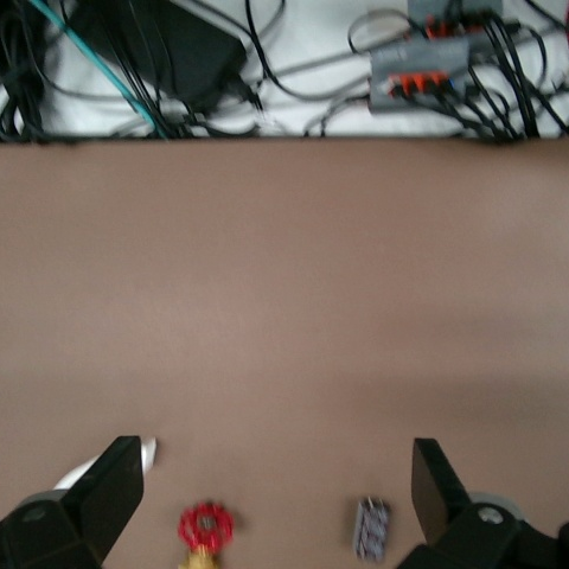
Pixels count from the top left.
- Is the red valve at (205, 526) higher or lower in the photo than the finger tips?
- lower
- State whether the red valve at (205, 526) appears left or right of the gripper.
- left
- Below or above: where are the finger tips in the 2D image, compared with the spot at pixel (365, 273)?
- below
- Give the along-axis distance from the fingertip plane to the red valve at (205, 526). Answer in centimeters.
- 24.2 cm
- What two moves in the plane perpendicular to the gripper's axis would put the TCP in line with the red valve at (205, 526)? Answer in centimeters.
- 8.3 cm left and 17.9 cm down
